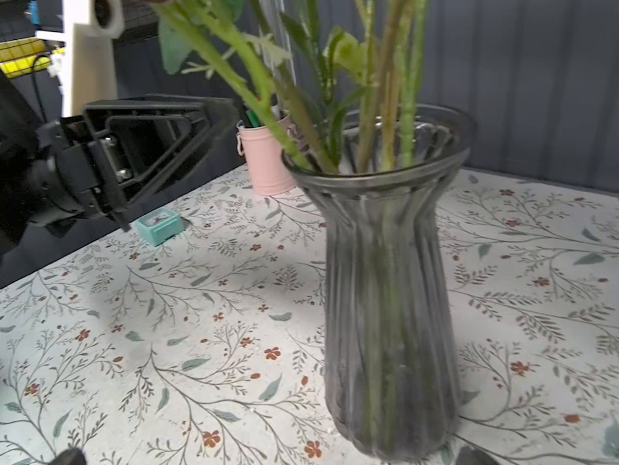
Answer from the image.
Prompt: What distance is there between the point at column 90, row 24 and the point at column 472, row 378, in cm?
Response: 38.0 centimetres

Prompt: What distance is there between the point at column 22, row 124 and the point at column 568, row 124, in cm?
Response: 64.4 centimetres

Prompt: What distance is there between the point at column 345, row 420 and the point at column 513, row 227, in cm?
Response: 34.4 centimetres

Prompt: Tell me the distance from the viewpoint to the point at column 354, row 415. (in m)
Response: 0.256 metres

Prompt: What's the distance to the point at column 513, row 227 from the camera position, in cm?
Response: 49.3 centimetres

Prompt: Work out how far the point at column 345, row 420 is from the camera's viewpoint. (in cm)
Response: 26.8 centimetres

